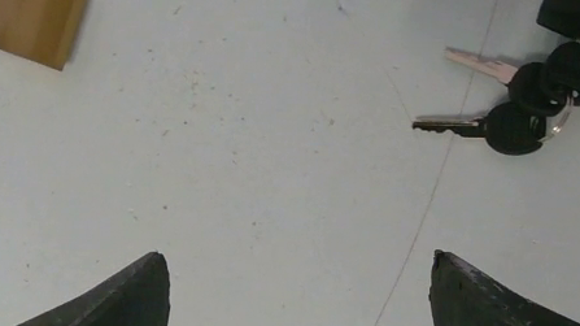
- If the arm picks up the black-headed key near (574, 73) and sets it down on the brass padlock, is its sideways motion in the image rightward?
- no
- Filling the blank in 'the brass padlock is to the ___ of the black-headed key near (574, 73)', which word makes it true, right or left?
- left
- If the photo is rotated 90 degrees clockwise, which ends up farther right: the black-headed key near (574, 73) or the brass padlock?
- the brass padlock
